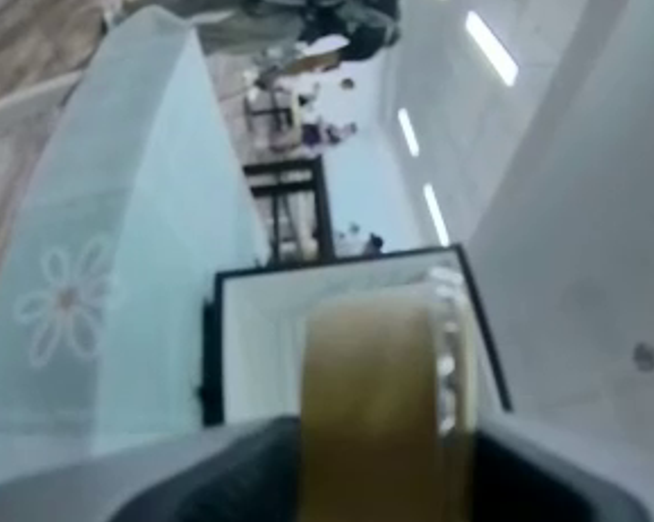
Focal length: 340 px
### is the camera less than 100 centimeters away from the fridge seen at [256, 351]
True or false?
True

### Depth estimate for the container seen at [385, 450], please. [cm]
It's roughly 9.5 centimeters from the lens.

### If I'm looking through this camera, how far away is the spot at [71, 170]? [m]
It's roughly 0.417 meters from the lens.

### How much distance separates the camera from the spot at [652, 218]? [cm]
Roughly 177.1 centimeters from the viewpoint.

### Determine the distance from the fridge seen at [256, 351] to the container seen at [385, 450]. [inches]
Approximately 25.9 inches.

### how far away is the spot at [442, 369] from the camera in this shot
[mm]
About 96 millimeters from the camera.

